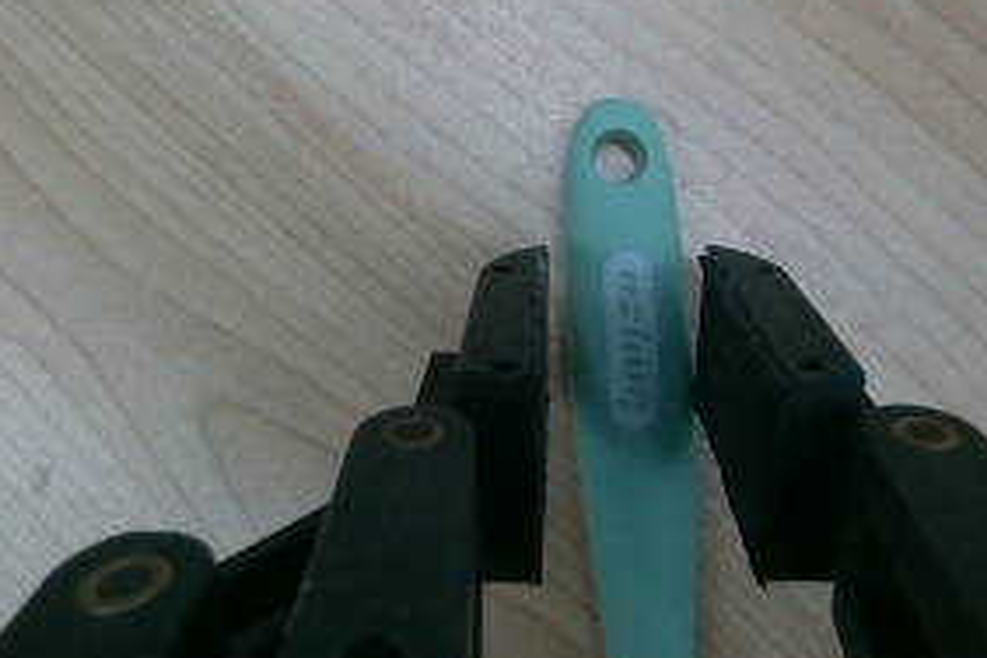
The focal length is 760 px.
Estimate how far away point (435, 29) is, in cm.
11.5
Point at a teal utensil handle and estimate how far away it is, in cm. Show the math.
Location: (628, 316)
Endpoints: (577, 394), (689, 387)
Span in pixels = sqrt((689 - 577)^2 + (394 - 387)^2) = 112 px
Physical span ≈ 1.3 cm
Depth = focal length * physical span / span in pixels = 760 * 1.3 / 112 = 8.8 cm
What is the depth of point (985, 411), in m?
0.12
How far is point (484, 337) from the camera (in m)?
0.08
